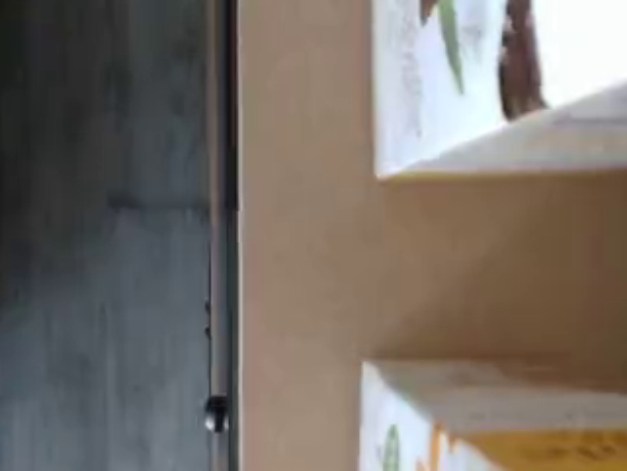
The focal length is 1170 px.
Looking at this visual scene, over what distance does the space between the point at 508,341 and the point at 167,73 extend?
758 mm

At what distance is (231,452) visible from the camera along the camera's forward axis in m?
0.282

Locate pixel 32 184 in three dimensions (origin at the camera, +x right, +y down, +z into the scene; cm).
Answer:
(-23.1, -4.2, 96.5)

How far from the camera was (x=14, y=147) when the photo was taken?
0.964 meters

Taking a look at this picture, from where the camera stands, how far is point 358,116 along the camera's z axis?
0.836 feet

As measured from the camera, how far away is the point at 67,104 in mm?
970

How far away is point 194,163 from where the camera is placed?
979 millimetres

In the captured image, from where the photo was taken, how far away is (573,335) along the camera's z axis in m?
0.257

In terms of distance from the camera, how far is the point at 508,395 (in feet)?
0.636

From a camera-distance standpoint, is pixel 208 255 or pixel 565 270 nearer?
pixel 565 270

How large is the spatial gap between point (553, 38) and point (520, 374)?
0.392ft

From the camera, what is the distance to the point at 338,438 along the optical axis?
0.253m

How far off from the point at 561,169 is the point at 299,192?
5.5 centimetres

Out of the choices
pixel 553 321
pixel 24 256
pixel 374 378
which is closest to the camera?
pixel 374 378

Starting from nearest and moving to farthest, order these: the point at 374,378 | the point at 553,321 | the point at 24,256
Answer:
the point at 374,378 → the point at 553,321 → the point at 24,256

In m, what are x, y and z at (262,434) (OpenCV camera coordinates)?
(-0.011, 0.042, 0.251)

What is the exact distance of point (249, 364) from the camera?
251mm

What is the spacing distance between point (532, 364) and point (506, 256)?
0.079ft

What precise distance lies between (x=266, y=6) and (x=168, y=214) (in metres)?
0.731

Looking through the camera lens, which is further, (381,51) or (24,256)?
(24,256)

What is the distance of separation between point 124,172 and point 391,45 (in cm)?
77.1

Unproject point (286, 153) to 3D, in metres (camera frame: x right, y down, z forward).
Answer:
(-0.006, -0.018, 0.253)

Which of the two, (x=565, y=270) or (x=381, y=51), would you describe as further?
(x=565, y=270)
